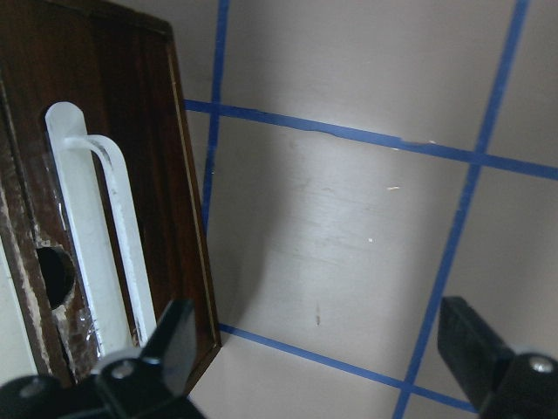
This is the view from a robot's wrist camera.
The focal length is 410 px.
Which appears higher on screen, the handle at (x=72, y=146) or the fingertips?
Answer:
the handle at (x=72, y=146)
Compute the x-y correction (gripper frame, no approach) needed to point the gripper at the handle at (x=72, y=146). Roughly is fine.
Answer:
left: 6 inches, then up: 2 inches
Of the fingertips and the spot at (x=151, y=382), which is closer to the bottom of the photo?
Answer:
the spot at (x=151, y=382)
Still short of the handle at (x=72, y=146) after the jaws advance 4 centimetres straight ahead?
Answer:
yep
